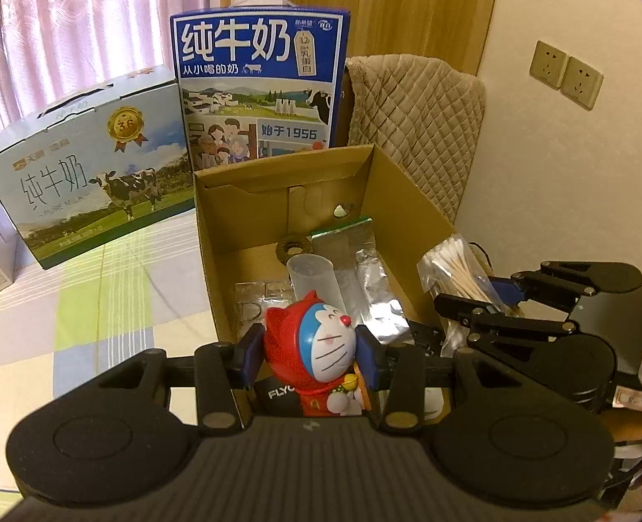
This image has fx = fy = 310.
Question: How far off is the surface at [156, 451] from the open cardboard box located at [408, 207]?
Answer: about 323 millimetres

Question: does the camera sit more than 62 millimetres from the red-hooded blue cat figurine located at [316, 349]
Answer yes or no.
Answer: yes

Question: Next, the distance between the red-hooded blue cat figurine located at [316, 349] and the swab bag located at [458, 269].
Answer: about 142 millimetres

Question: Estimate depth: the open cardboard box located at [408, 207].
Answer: about 328 millimetres

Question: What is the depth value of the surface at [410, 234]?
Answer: about 338 millimetres

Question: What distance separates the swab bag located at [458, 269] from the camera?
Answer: about 217 millimetres

